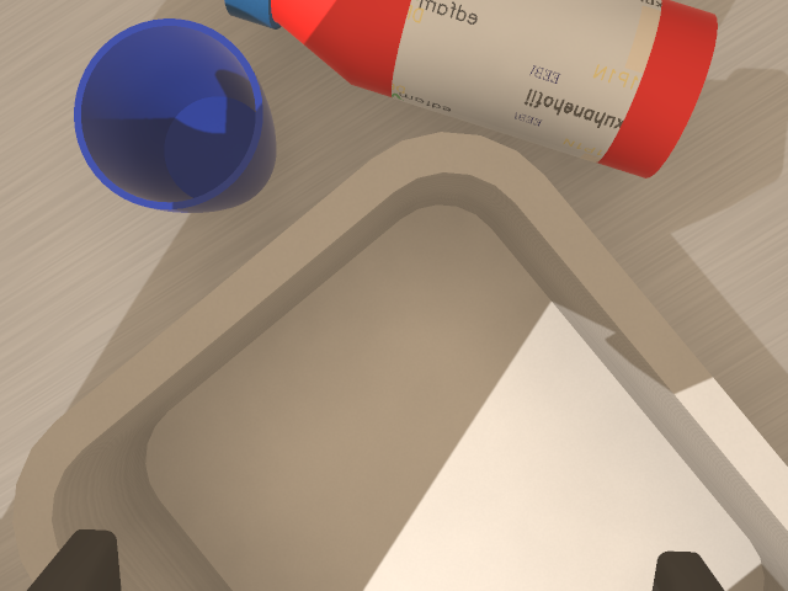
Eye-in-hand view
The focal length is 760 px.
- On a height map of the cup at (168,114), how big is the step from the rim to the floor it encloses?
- 5 cm
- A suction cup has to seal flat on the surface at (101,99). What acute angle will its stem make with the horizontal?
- 4°
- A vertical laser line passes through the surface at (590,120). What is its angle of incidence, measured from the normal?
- 48°
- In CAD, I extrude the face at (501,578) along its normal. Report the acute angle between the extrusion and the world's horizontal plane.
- 90°
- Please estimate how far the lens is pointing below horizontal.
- 88°
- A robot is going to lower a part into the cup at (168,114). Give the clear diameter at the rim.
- 4 cm
